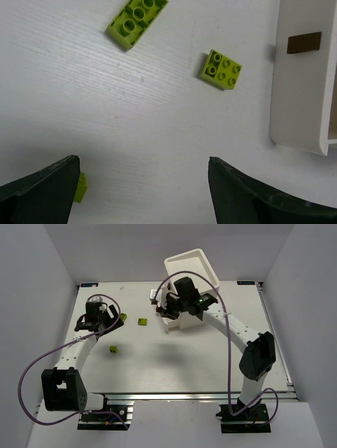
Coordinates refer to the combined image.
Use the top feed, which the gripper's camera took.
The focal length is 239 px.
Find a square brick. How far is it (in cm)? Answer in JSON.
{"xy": [221, 69], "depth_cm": 28.6}
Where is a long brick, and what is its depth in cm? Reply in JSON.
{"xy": [137, 16], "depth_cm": 24.9}
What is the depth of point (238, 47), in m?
0.310
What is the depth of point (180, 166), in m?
0.307
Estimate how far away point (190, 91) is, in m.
0.296
